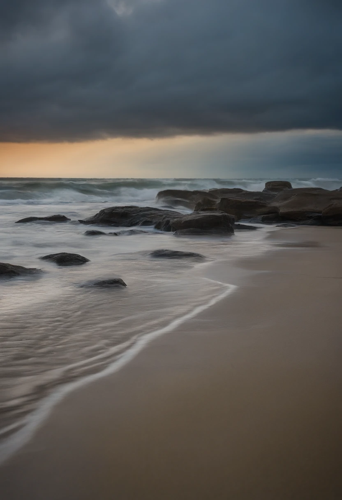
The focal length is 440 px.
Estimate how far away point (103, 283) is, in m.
3.643
